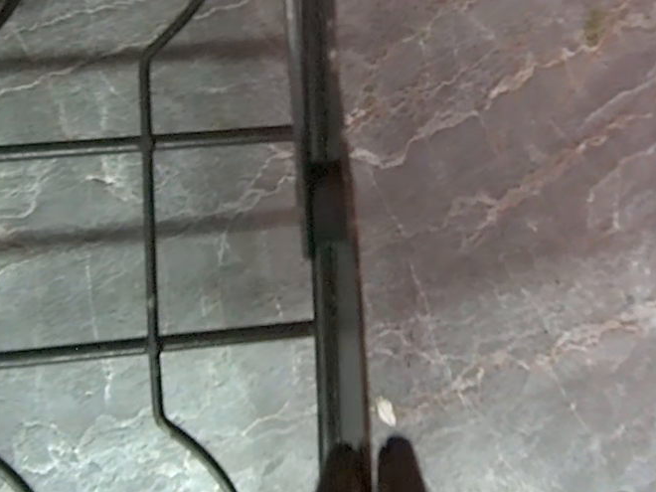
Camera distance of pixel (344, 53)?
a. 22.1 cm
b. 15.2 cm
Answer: b
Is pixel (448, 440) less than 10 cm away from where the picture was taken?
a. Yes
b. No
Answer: b
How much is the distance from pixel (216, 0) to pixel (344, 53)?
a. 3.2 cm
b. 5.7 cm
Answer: a
